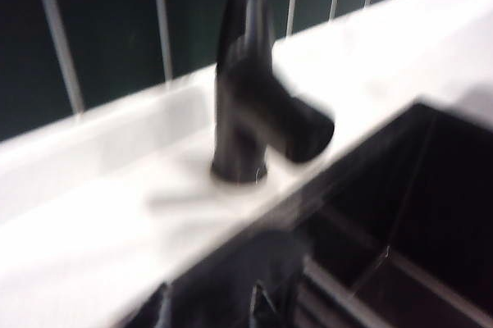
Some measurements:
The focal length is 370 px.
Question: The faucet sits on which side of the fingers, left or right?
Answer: right

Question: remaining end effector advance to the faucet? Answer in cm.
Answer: 15.6 cm

